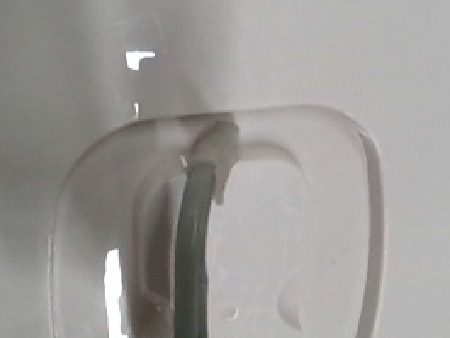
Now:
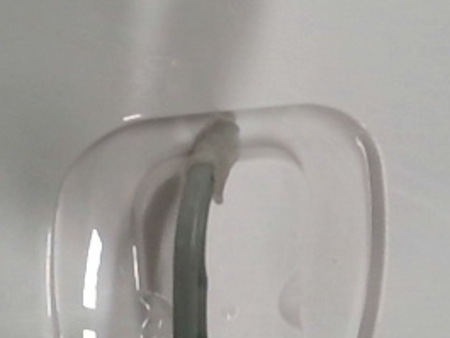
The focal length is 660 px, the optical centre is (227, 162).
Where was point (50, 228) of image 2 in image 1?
moved
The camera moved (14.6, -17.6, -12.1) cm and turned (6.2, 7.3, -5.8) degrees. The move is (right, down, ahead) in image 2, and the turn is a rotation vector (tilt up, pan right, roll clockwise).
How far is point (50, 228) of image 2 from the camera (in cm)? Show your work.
Match in image 1: it moved, so can't triangulate
Depth: about 19.8 cm
